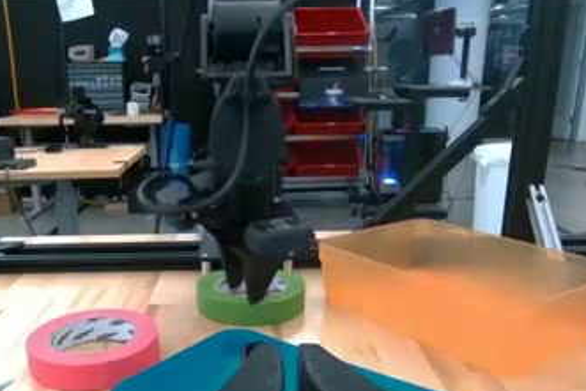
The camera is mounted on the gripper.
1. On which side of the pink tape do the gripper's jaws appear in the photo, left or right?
right
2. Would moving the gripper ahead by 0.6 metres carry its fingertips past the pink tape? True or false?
true
